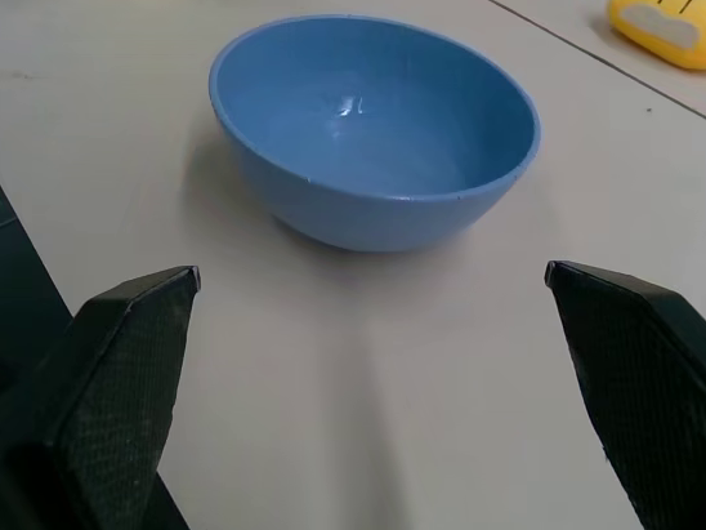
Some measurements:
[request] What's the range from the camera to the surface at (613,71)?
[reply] It's roughly 37.2 cm from the lens.
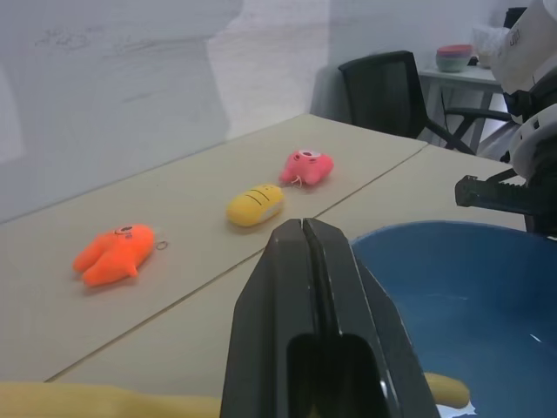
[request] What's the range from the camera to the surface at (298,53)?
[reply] It's roughly 85.1 cm from the lens.
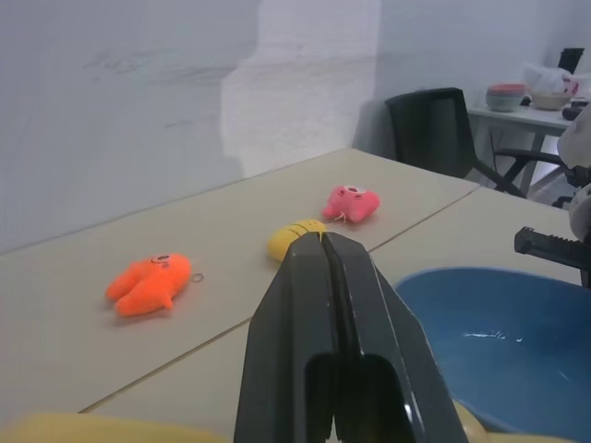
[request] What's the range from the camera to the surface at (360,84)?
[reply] It's roughly 90.5 cm from the lens.
